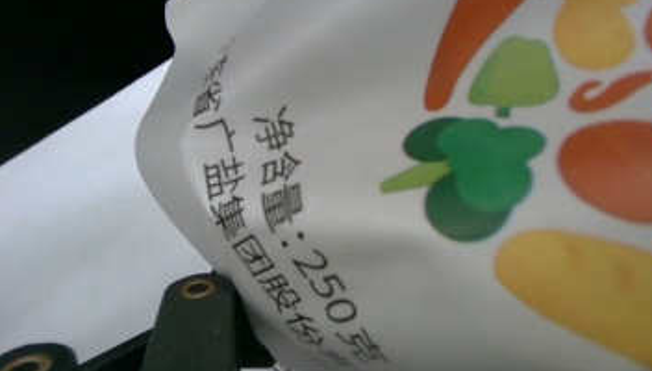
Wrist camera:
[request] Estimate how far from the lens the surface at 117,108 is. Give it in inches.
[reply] around 14 inches
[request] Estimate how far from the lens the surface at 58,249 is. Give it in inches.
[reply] around 9 inches
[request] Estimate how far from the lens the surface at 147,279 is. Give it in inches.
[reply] around 8 inches
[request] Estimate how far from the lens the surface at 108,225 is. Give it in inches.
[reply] around 9 inches
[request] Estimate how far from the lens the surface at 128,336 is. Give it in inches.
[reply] around 7 inches
